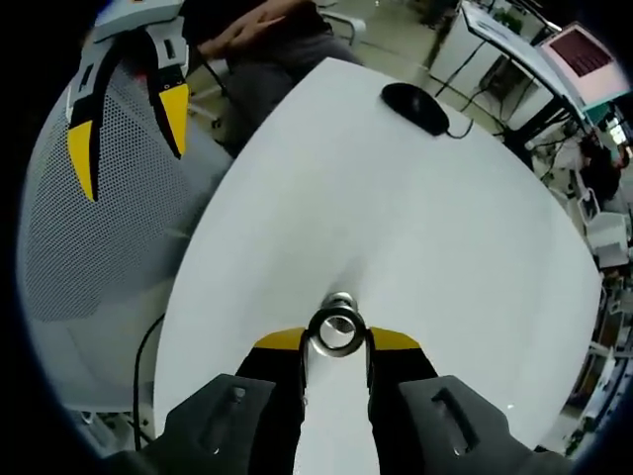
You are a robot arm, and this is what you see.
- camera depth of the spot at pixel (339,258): 21.9cm.
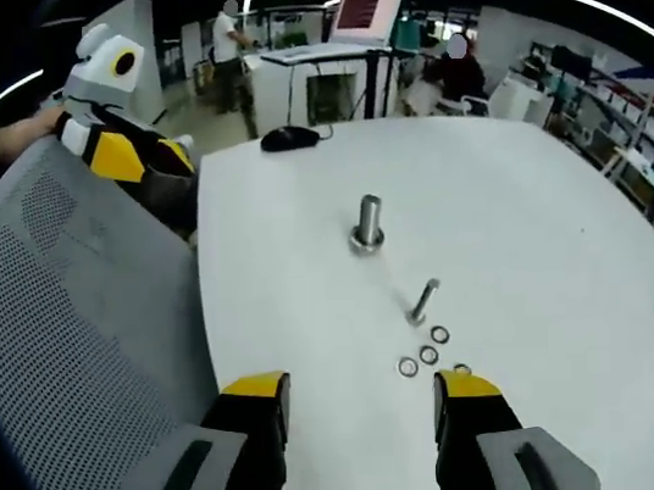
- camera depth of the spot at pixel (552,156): 52.8cm.
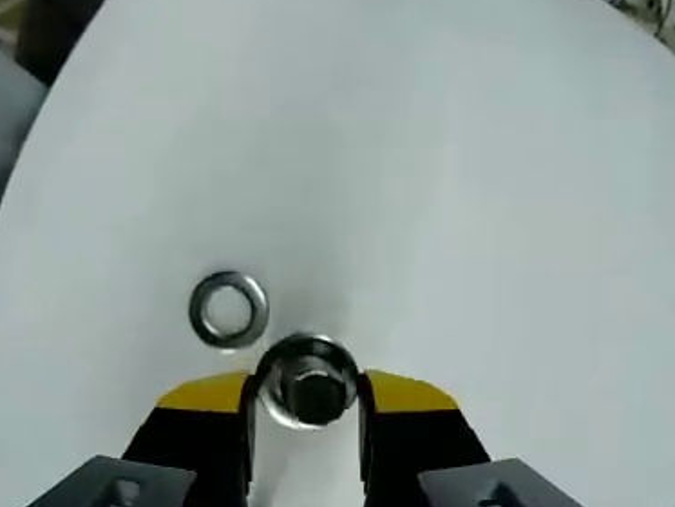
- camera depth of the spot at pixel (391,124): 19.6cm.
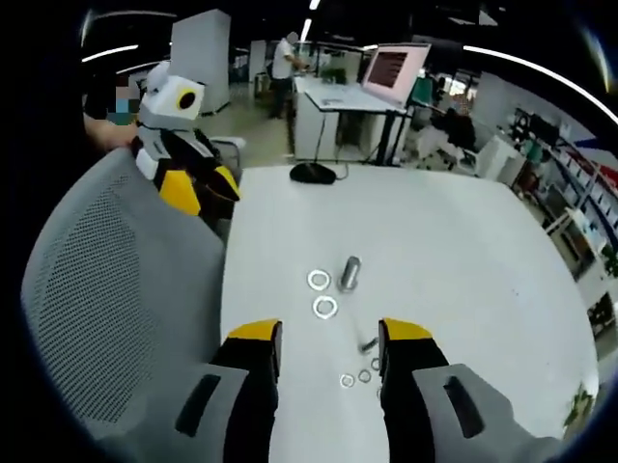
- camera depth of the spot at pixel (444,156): 183.3cm.
